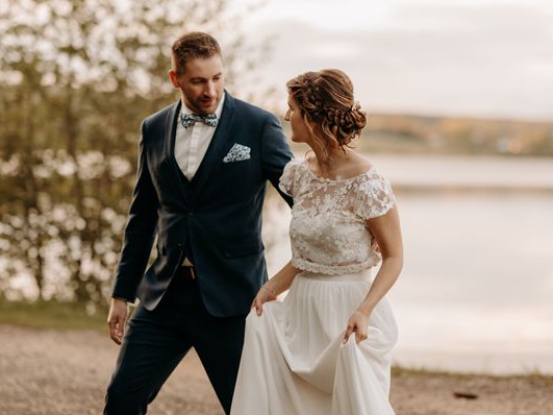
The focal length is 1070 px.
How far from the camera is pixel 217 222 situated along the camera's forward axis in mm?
4291

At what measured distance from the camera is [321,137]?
3875 mm

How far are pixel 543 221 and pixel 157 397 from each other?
26.3 meters

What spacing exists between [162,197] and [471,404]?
4296 millimetres

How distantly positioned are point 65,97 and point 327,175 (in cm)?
902

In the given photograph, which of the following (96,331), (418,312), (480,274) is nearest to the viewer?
(96,331)

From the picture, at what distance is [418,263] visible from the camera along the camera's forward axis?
68.6ft

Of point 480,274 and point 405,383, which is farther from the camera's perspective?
point 480,274

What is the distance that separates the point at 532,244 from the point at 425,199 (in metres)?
19.4

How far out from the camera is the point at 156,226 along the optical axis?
15.8 ft

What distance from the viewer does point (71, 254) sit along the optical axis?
12942 millimetres

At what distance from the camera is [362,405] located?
3.65m

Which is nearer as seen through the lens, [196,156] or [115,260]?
[196,156]

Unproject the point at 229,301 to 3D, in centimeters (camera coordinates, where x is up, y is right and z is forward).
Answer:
(-37, -19, 426)

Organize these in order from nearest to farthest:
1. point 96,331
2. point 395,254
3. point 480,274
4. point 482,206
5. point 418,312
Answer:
point 395,254 < point 96,331 < point 418,312 < point 480,274 < point 482,206

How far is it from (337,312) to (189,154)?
0.98m

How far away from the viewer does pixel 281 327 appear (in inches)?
157

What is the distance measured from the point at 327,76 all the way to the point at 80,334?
24.8 feet

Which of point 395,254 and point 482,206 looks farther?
point 482,206

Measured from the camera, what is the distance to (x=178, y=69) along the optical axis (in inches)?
165

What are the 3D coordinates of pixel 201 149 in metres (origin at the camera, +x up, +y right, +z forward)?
(0.24, -0.31, 4.39)

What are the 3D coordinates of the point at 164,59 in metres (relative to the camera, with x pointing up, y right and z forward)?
(1.65, -1.26, 11.99)

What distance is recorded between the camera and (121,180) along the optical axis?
12645mm
